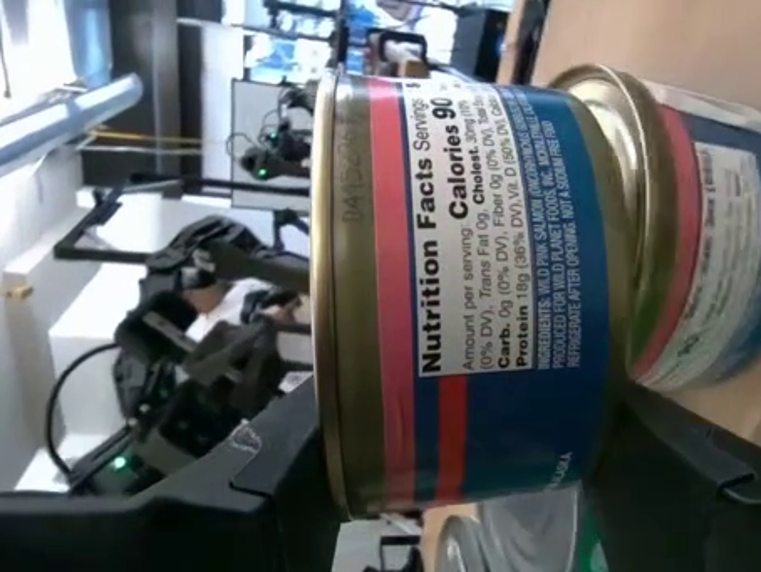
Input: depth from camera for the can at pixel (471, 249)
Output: 2.9 inches
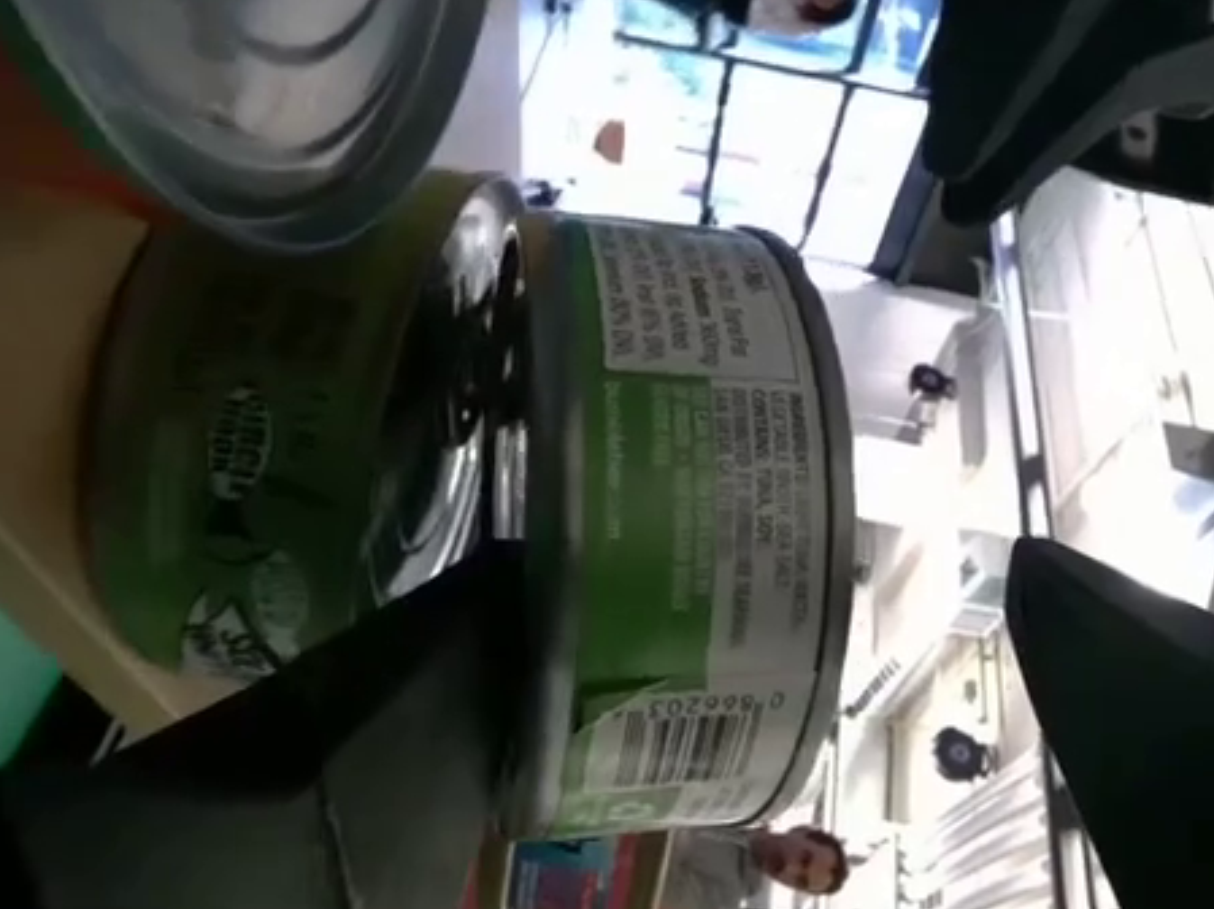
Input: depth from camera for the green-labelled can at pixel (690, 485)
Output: 3.8 inches
